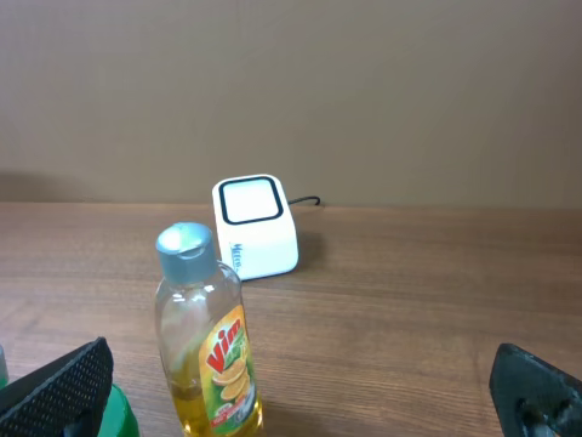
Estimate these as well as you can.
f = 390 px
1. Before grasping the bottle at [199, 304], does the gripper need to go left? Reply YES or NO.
YES.
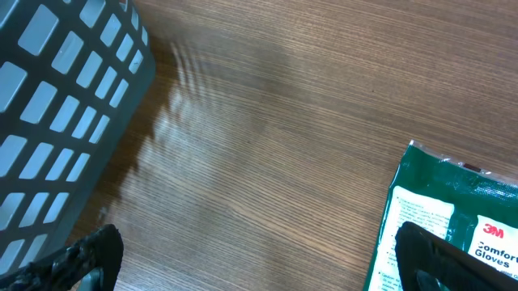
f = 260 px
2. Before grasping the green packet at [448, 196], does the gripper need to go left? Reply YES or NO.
NO.
